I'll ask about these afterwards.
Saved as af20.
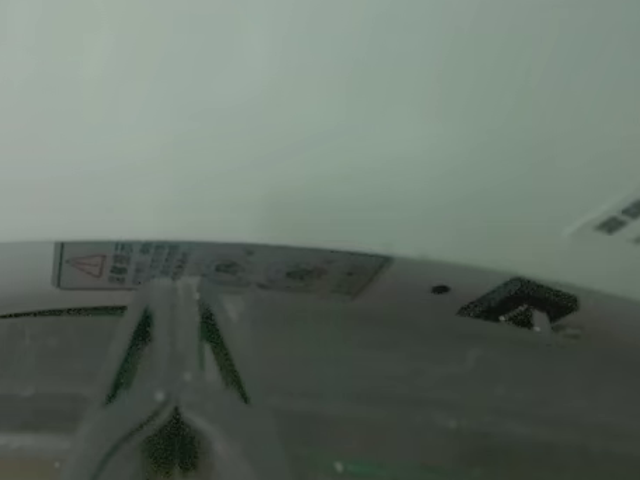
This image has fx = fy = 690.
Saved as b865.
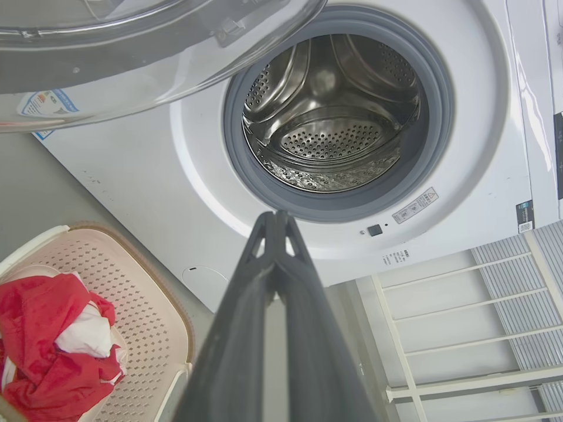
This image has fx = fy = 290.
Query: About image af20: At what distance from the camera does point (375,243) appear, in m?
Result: 0.145
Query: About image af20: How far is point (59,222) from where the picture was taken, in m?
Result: 0.132
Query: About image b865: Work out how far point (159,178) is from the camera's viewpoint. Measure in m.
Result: 0.508
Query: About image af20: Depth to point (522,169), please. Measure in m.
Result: 0.132
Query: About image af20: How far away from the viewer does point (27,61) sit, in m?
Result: 0.101
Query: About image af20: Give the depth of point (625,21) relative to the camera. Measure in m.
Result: 0.112
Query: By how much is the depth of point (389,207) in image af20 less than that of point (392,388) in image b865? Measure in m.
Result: 1.810
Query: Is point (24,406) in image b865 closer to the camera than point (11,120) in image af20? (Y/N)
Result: N.
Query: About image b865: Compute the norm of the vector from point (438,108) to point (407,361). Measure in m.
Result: 2.003
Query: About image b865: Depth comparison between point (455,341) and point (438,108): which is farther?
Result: point (455,341)
